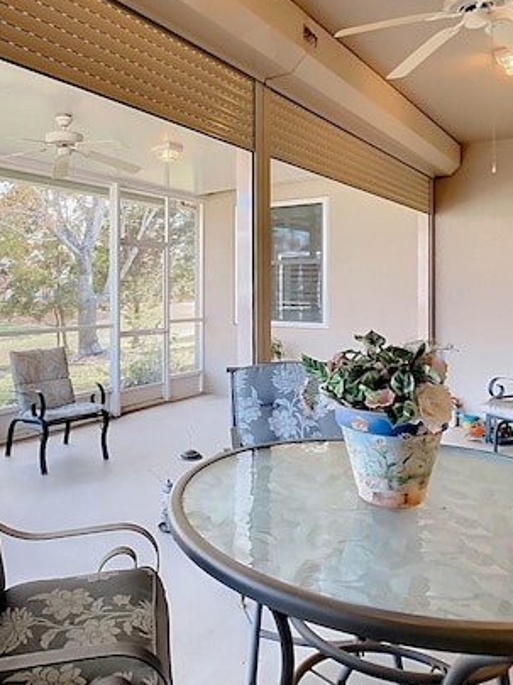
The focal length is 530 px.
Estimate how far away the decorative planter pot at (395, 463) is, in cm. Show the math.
Edge pixels: (341, 433), (442, 433)
Actual size ~ 27.4 cm
Size in the image = 442 - 341 = 101 px
Depth = focal length * actual size / size in the image = 530 * 27.4 / 101 = 143.8 cm
